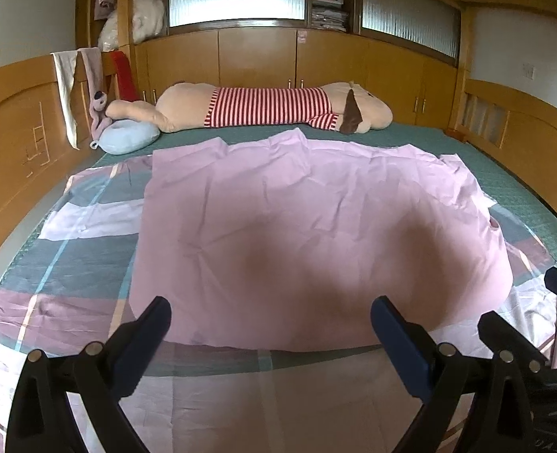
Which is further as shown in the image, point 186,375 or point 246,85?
point 246,85

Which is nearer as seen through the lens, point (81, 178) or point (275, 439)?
point (275, 439)

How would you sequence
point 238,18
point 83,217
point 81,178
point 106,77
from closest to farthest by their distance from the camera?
point 83,217, point 81,178, point 106,77, point 238,18

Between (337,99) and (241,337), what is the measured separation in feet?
3.19

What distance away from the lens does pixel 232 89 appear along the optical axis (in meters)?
0.94

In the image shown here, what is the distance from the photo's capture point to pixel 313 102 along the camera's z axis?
91.8 centimetres

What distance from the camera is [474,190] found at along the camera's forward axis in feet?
0.99

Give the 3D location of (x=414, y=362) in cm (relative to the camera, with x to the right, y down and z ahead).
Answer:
(4.5, 4.4, 6.2)

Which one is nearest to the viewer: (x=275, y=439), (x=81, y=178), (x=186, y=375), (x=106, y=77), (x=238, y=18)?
(x=275, y=439)

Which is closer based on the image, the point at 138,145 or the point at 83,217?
the point at 83,217

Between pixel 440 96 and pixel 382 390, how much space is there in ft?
5.24

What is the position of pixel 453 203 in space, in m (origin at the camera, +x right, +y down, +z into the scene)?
(0.240, -0.032, 0.272)

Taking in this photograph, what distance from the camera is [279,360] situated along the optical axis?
8.99 inches

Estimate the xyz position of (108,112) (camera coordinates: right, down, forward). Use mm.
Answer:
(-668, -457, 718)

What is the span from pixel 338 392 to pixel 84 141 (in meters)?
1.01

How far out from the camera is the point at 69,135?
21.75 inches

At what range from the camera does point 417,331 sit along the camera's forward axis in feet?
0.23

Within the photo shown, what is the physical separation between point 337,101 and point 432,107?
2.510 feet

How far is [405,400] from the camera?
17.4 centimetres

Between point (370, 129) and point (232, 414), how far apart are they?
1089 millimetres

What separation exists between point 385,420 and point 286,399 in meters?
0.10

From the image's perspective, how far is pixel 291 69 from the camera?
1.03 m

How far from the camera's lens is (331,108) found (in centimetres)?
90.9
